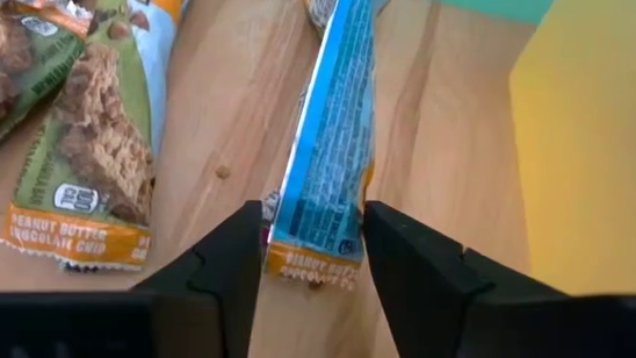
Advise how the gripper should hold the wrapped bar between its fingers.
Gently, without crushing it
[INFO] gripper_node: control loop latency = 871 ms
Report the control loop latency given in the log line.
871 ms
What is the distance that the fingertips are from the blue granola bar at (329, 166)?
It's 14 mm.
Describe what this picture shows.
A black two-fingered gripper is at a wrapped snack bar on a wooden surface, with more wrapped bars to the left and a yellow object to the right.
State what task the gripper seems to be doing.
It seems to be picking up a wrapped snack bar.
